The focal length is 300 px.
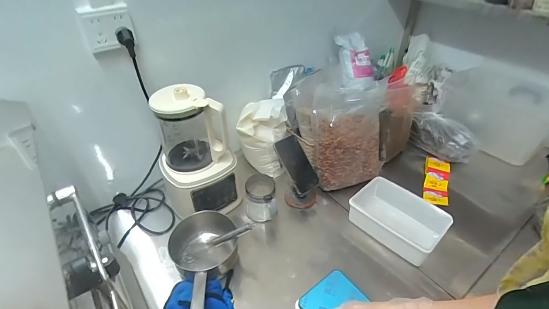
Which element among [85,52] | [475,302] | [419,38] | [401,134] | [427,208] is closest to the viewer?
[475,302]

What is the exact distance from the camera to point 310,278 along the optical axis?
70.7cm

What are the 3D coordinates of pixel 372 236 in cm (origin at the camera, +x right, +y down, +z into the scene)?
(25.4, 21.1, 77.9)

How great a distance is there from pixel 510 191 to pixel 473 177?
13.3cm

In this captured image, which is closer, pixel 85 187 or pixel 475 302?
pixel 475 302

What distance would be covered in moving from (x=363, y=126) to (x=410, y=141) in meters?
0.261

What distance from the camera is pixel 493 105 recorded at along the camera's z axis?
1064mm

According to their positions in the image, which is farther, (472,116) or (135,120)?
(472,116)

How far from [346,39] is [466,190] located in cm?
65.5

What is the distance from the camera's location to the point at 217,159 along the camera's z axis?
78.2 centimetres

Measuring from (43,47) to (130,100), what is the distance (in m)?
0.193

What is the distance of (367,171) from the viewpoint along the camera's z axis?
0.897m

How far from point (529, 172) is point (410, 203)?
0.521 m

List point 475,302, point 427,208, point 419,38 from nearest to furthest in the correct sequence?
1. point 475,302
2. point 427,208
3. point 419,38

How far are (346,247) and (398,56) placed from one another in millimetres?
918

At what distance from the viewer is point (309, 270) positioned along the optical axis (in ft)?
2.378

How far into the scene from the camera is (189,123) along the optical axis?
0.702 meters

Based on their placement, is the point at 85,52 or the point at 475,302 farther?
the point at 85,52

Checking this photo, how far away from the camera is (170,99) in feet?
2.221

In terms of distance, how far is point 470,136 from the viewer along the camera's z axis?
982 millimetres

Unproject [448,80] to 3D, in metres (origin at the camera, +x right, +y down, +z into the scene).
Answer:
(0.640, -0.273, 1.109)

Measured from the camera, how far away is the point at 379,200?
2.868 feet

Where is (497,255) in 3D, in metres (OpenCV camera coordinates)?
(0.560, 0.253, 0.756)
